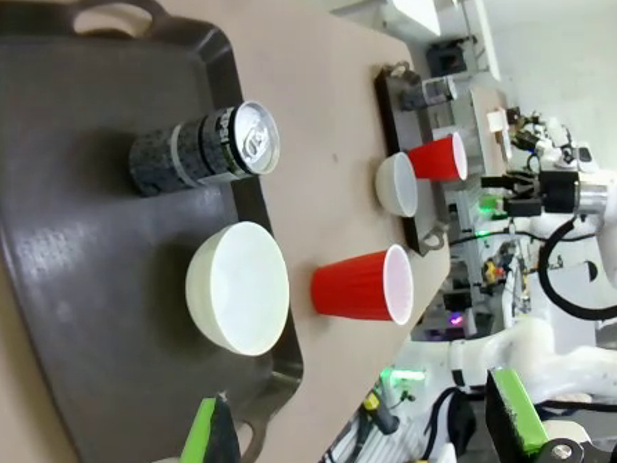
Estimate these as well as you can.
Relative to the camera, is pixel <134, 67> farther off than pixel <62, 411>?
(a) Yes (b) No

(a)

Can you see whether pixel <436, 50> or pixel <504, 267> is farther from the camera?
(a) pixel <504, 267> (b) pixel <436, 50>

(b)

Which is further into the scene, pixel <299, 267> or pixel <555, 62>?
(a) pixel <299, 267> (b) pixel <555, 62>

(b)

